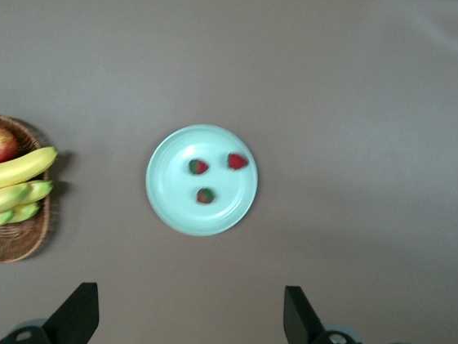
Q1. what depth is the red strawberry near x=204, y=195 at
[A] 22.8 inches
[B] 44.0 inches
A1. A

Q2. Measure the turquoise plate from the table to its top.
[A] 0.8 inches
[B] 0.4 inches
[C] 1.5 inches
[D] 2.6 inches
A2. A

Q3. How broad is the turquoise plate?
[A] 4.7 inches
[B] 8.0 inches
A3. B

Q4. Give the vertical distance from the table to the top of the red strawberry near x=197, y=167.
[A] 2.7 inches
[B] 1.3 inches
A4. B

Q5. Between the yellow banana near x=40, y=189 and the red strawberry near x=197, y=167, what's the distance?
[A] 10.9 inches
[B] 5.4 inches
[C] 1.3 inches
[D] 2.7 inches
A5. A

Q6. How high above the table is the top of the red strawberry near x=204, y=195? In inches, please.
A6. 0.9 inches

